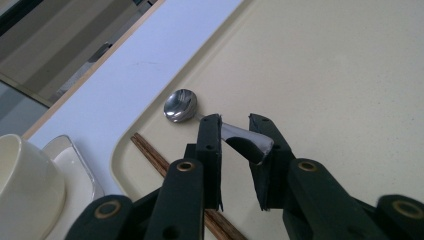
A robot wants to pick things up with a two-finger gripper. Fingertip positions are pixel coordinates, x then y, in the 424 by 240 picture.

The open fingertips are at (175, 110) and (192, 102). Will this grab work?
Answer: No

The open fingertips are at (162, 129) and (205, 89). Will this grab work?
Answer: Yes

